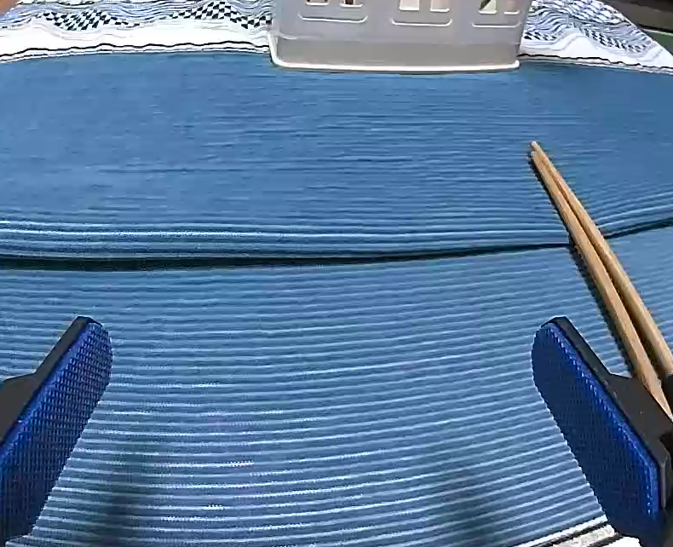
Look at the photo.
Length of the straight line joining point <348, 279> and point <444, 513>, in cm? Round it.
Answer: 11 cm
Say the depth of point <573, 196>. Answer in cm. Round it.
Answer: 26 cm
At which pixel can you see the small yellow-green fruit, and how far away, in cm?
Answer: The camera can't see the small yellow-green fruit from here.
